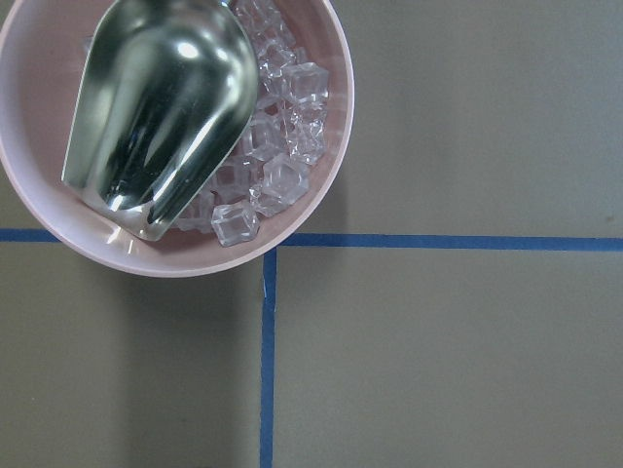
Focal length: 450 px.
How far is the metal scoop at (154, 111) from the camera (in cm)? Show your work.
True size ~ 9.6 cm
Edges: (79, 90), (239, 136)
Size in the image = sqrt((239 - 79)**2 + (136 - 90)**2) = 166 px
Distance = focal length * true size / size in the image = 450 * 9.6 / 166 = 26.0 cm
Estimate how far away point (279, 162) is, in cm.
29.5
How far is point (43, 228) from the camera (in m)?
0.345
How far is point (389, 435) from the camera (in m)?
0.347
